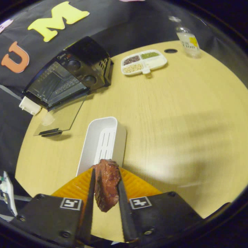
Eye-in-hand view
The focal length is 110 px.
The depth of point (83, 183) is 9 centimetres.
The real-world distance between point (94, 158) and point (27, 159) is approximately 47 centimetres.
Between the food at (106, 184) and point (156, 89), the more distant from the lens is point (156, 89).
